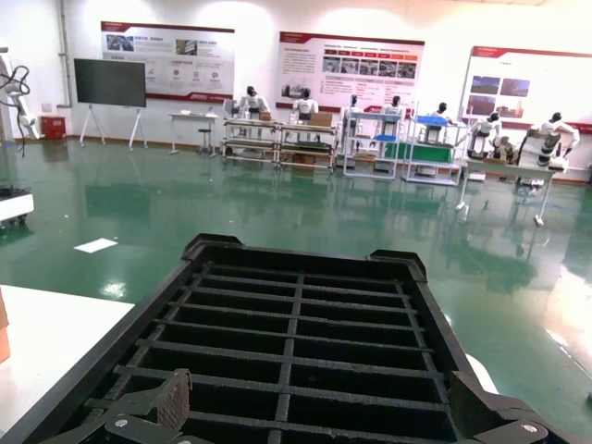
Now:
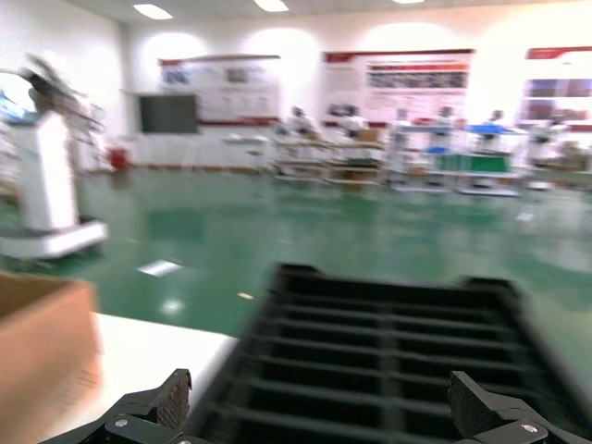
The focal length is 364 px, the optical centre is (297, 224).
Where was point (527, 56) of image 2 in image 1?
[472, 53]
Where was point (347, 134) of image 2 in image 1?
[300, 117]
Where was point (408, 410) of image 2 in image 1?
[306, 367]
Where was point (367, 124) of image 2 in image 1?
[321, 108]
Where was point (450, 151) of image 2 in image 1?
[398, 139]
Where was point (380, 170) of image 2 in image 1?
[331, 155]
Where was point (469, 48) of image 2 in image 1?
[420, 40]
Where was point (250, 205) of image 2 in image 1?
[198, 184]
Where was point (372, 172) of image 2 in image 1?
[323, 156]
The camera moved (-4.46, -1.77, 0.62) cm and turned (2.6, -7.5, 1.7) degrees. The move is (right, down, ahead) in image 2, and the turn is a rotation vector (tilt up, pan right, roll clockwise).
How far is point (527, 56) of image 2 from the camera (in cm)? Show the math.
In image 1: (472, 53)
Lens distortion: small
Corrected for the turn = (472, 53) rotated by (-2.6, 7.5, -1.7) degrees = (525, 55)
Parallax in x = 525 - 527 = -2 px, too small to triangulate
Depth ≈ 545.9 cm
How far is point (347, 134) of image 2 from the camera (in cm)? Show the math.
In image 1: (300, 117)
Lens distortion: small
Corrected for the turn = (300, 117) rotated by (-2.6, 7.5, -1.7) degrees = (345, 133)
Parallax in x = 345 - 347 = -2 px, too small to triangulate
Depth ≈ 640.0 cm
